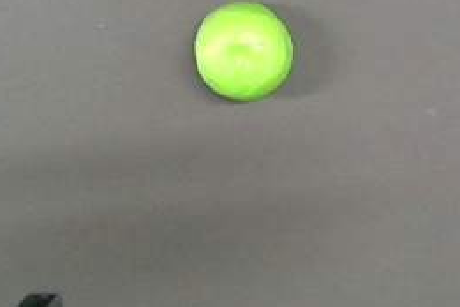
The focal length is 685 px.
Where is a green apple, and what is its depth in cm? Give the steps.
Position in the image: (242, 52)
Edge pixels: (194, 52), (293, 52)
Apparent span = 293 - 194 = 99 px
Real span: about 7.7 cm
Distance = focal length * real span / apparent span = 685 * 7.7 / 99 = 53.3 cm
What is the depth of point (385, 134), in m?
0.59
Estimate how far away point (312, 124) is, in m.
0.59
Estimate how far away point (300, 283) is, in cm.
62.4
